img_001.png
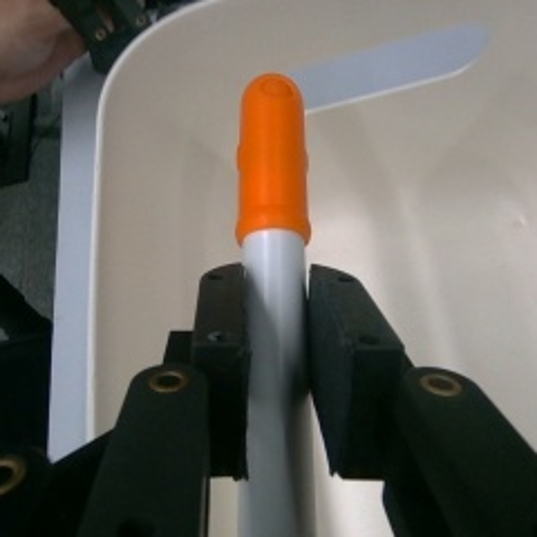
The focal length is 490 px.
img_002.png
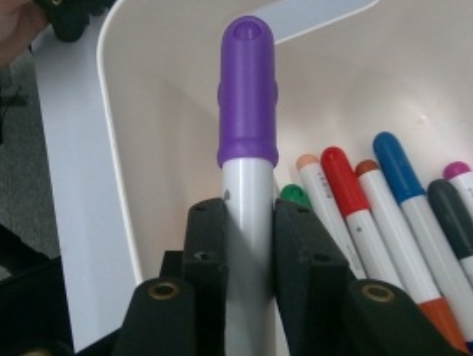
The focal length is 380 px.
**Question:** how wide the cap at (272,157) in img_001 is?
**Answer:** 1.7 centimeters

